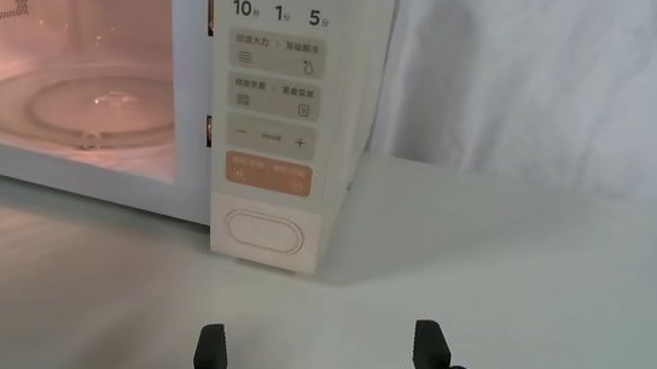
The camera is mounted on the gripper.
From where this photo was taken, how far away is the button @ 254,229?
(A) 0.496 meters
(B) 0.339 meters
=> B
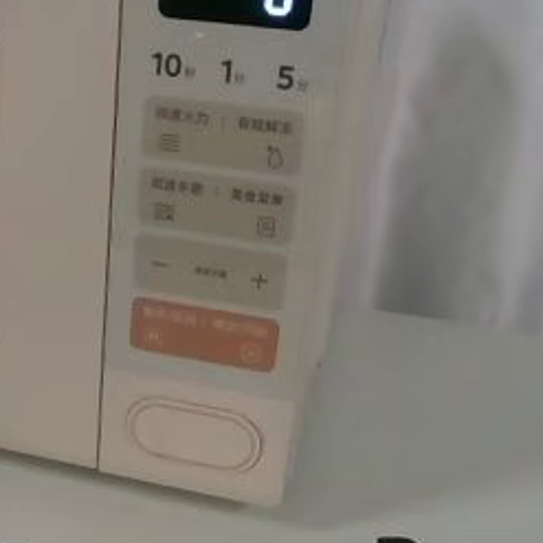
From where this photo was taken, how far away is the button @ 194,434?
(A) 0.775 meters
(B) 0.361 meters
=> B
